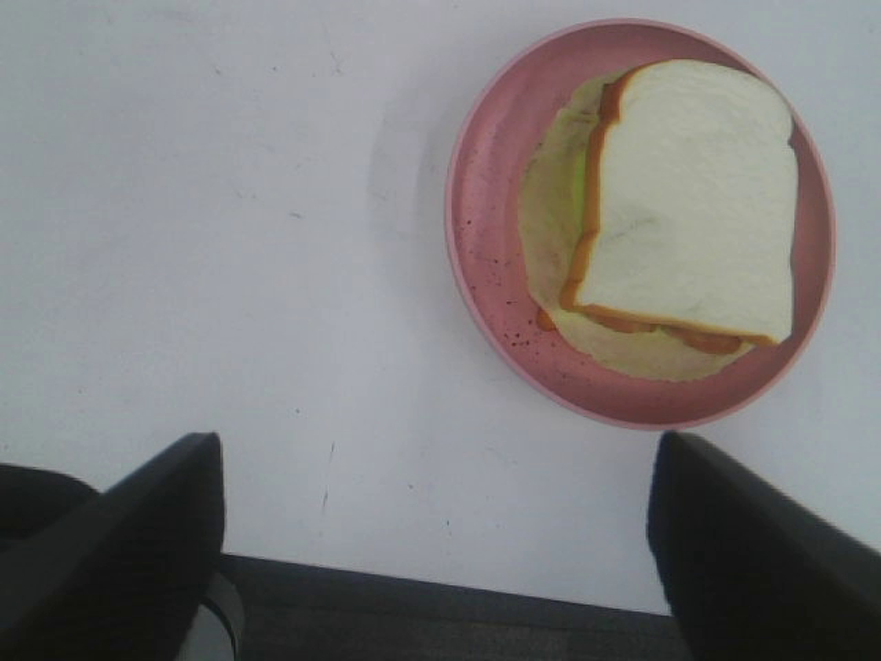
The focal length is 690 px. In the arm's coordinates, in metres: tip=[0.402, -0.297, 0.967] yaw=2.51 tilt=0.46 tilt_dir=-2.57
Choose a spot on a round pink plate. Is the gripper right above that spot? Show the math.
Round pink plate: pixel (489, 208)
Going straight down, the gripper lands at: (349, 394)
Error right in the picture ≈ 0.072 m
Error up in the picture ≈ 0.096 m
Picture right, in the arm's axes = (cos(yaw), sin(yaw)) = (cos(2.51), sin(2.51)) = (-0.807, 0.590)
Picture up, in the arm's axes = (-sin(yaw), cos(yaw)) = (-0.590, -0.807)
Move = error right · picture right + error up · picture up = 0.072 · (-0.807, 0.590) + 0.096 · (-0.590, -0.807) = (-0.115, -0.035) m
Target = tip + move = (0.402, -0.297) + (-0.115, -0.035) = (0.287, -0.332) m
Distance to move = √((-0.115)² + (-0.035)²) = 0.120 m
Lined up (within 0.02 m)? 0.120 ≥ 0.02, so no
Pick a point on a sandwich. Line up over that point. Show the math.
Sandwich: pixel (684, 200)
Going straight down, the gripper lands at: (349, 394)
Error right in the picture ≈ 0.154 m
Error up in the picture ≈ 0.094 m
Picture right, in the arm's axes = (cos(yaw), sin(yaw)) = (cos(2.51), sin(2.51)) = (-0.807, 0.590)
Picture up, in the arm's axes = (-sin(yaw), cos(yaw)) = (-0.590, -0.807)
Move = error right · picture right + error up · picture up = 0.154 · (-0.807, 0.590) + 0.094 · (-0.590, -0.807) = (-0.180, 0.015) m
Target = tip + move = (0.402, -0.297) + (-0.180, 0.015) = (0.222, -0.282) m
Distance to move = √((-0.180)² + 0.015²) = 0.181 m
Lined up already (within 0.02 m)? 0.181 ≥ 0.02, so no
